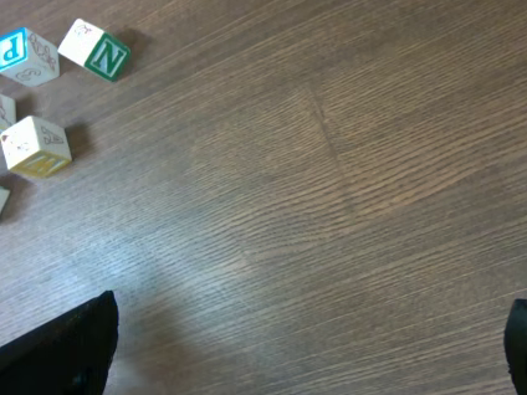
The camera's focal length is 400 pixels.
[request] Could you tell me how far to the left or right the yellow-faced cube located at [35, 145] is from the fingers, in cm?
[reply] left 19.4 centimetres
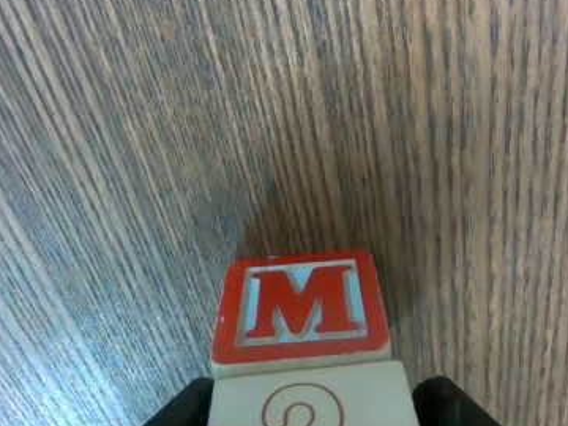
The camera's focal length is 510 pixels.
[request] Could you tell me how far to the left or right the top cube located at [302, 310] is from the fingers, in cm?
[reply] left 0.4 centimetres
